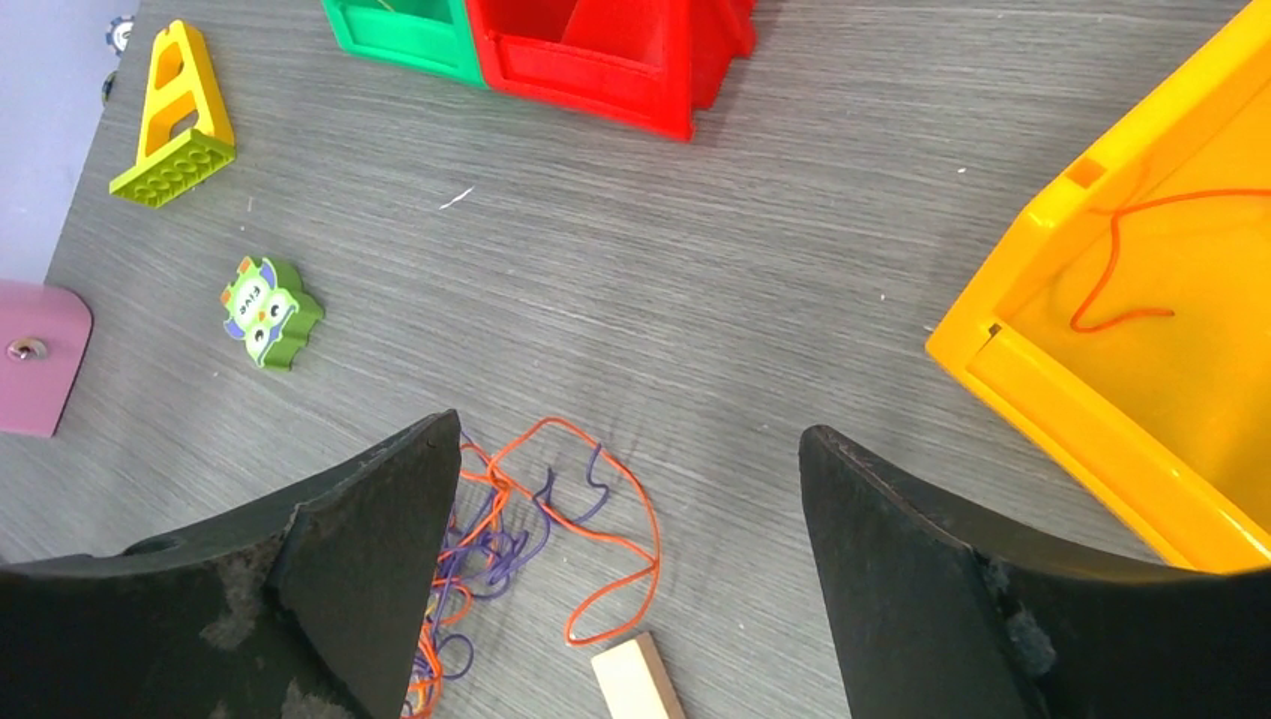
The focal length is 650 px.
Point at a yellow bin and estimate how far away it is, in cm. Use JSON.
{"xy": [1100, 336], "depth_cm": 22.5}
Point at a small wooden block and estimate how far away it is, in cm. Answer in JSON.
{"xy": [637, 689], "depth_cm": 26.5}
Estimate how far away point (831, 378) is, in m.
0.264
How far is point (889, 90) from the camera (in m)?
0.270
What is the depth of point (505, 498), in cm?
31.9
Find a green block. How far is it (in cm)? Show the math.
Position in the image: (197, 153)
Edge pixels: (159, 150), (185, 190)
Size in pixels = √((185 − 159)² + (190 − 150)²) = 48 px
Real size ≈ 3.5 cm
Depth = focal length × real size ÷ size in pixels = 650 × 3.5 ÷ 48 = 47.4 cm
